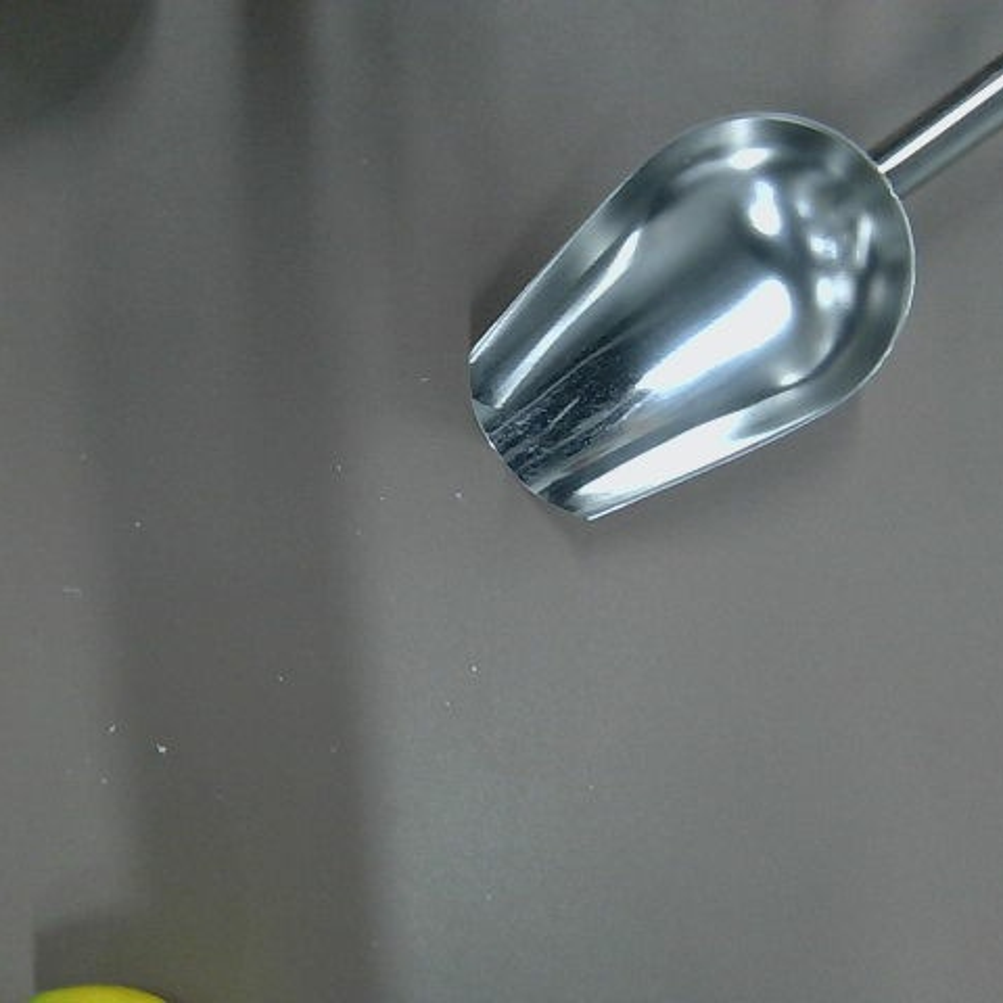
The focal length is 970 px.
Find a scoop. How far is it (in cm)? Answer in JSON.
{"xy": [707, 314], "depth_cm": 31.6}
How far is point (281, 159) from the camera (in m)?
0.33
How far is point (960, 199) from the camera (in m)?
0.33
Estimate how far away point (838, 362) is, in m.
0.31
